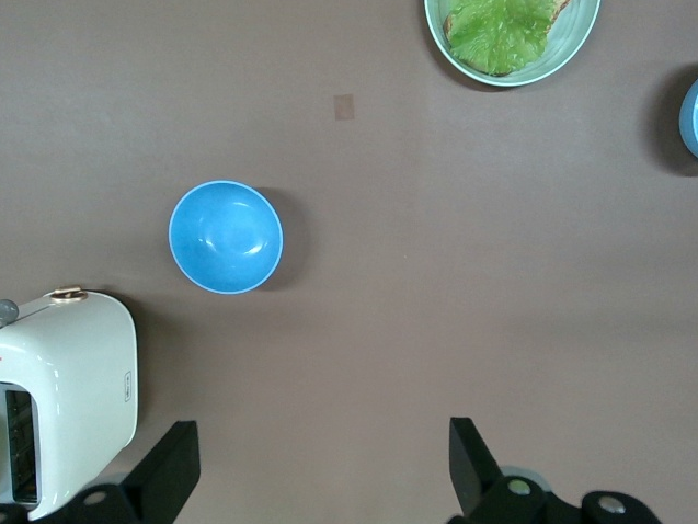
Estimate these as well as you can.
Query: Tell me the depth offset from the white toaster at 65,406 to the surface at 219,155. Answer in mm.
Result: ~97mm.
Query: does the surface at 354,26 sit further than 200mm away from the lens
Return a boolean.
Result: True
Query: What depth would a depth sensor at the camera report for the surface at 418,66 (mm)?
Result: ~512mm.
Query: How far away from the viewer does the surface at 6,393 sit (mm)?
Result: ~430mm.
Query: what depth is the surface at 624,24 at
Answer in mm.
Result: ~501mm.
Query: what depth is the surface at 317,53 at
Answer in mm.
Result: ~512mm.
